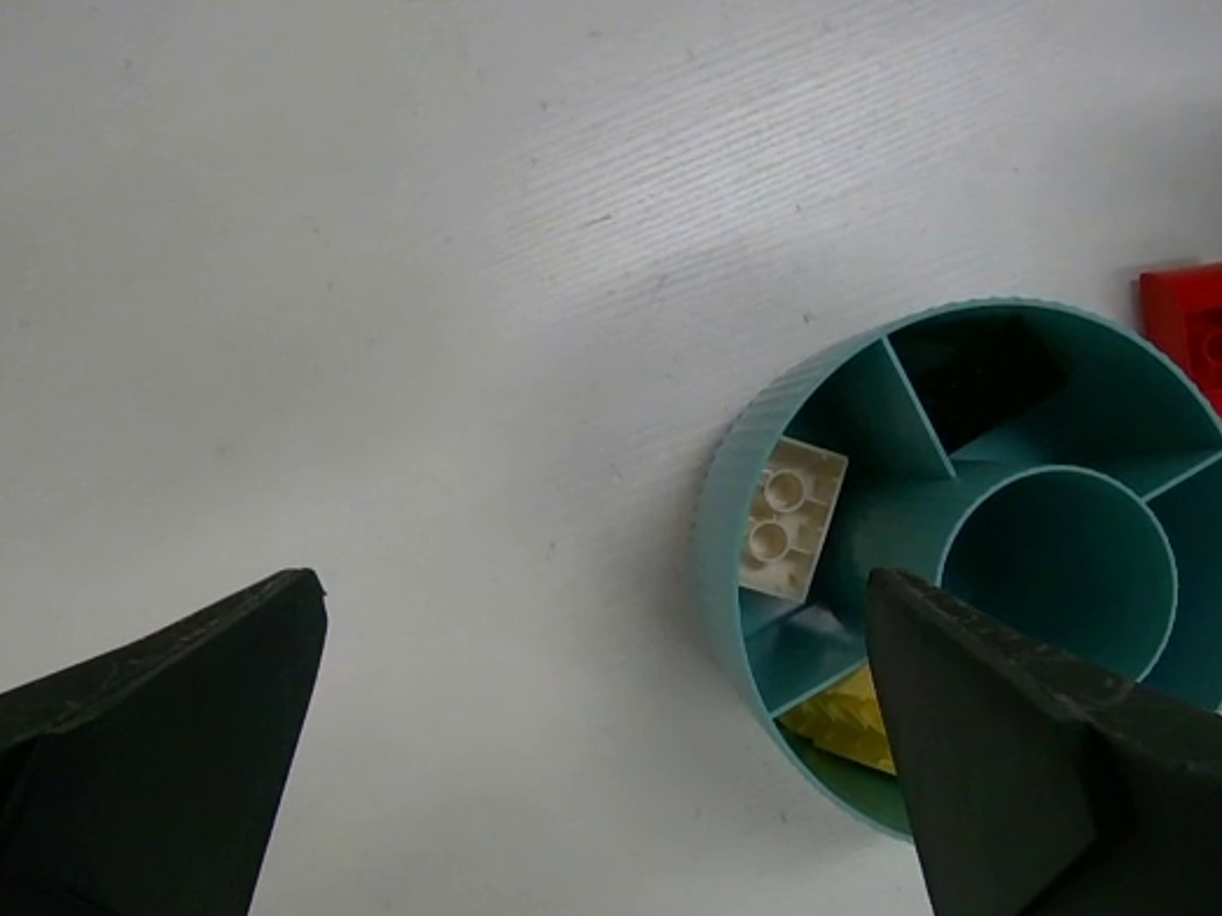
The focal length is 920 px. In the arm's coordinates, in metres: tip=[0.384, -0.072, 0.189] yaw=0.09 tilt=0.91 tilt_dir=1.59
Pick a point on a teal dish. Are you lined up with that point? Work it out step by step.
Teal dish: at (716, 529)
Going straight down, the gripper lands at: (562, 542)
Error right in the image ≈ 0.042 m
Error up in the image ≈ 0.006 m
Image right, in the arm's axes = (cos(yaw), sin(yaw)) = (cos(0.09), sin(0.09)) = (0.996, 0.090)
Image up, in the arm's axes = (-sin(yaw), cos(yaw)) = (-0.090, 0.996)
Move = error right · image right + error up · image up = 0.042 · (0.996, 0.090) + 0.006 · (-0.090, 0.996) = (0.041, 0.010) m
Target = tip + move = (0.384, -0.072) + (0.041, 0.010) = (0.425, -0.062) m
Distance to move = √(0.041² + 0.010²) = 0.042 m
Lined up (within 0.02 m)? 0.042 ≥ 0.02, so no
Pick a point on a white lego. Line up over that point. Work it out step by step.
White lego: at (790, 517)
Going straight down, the gripper lands at: (562, 542)
Error right in the image ≈ 0.070 m
Error up in the image ≈ 0.009 m
Image right, in the arm's axes = (cos(yaw), sin(yaw)) = (cos(0.09), sin(0.09)) = (0.996, 0.090)
Image up, in the arm's axes = (-sin(yaw), cos(yaw)) = (-0.090, 0.996)
Move = error right · image right + error up · image up = 0.070 · (0.996, 0.090) + 0.009 · (-0.090, 0.996) = (0.069, 0.015) m
Target = tip + move = (0.384, -0.072) + (0.069, 0.015) = (0.453, -0.057) m
Distance to move = √(0.069² + 0.015²) = 0.071 m
Lined up before moving (within 0.02 m)? 0.071 ≥ 0.02, so no
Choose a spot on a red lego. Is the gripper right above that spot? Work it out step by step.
Red lego: at (1209, 339)
Going straight down, the gripper lands at: (562, 542)
Error right in the image ≈ 0.230 m
Error up in the image ≈ 0.070 m
Image right, in the arm's axes = (cos(yaw), sin(yaw)) = (cos(0.09), sin(0.09)) = (0.996, 0.090)
Image up, in the arm's axes = (-sin(yaw), cos(yaw)) = (-0.090, 0.996)
Move = error right · image right + error up · image up = 0.230 · (0.996, 0.090) + 0.070 · (-0.090, 0.996) = (0.223, 0.090) m
Target = tip + move = (0.384, -0.072) + (0.223, 0.090) = (0.607, 0.018) m
Distance to move = √(0.223² + 0.090²) = 0.240 m
Lined up (within 0.02 m)? 0.240 ≥ 0.02, so no
